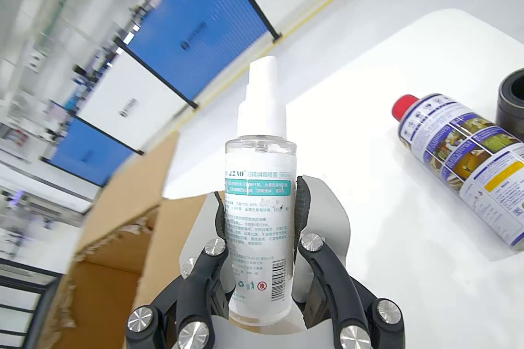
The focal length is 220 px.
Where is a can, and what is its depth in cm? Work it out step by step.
Position in the image: (488, 170)
Edge pixels: (455, 192), (511, 134)
Apparent size = sqrt((511 - 455)^2 + (192 - 134)^2) = 81 px
Real size: about 6.5 cm
Depth = focal length * real size / apparent size = 220 * 6.5 / 81 = 17.7 cm
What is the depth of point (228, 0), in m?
2.232
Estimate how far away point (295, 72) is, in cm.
199.9
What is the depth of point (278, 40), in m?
2.566
